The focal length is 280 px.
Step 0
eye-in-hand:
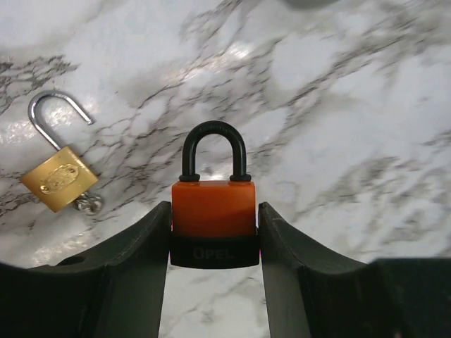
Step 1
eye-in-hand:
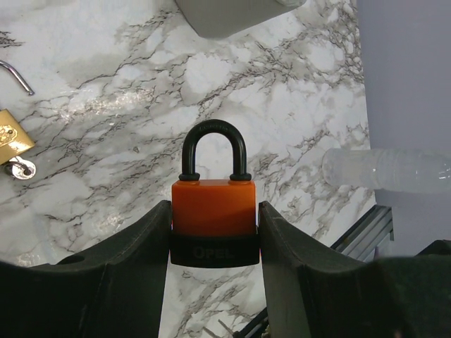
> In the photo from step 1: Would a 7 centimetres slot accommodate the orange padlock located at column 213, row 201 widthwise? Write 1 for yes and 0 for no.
1
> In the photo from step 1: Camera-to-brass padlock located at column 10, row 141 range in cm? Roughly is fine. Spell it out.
Twenty centimetres
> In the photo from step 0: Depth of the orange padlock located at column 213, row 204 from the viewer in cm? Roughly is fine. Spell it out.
Thirteen centimetres
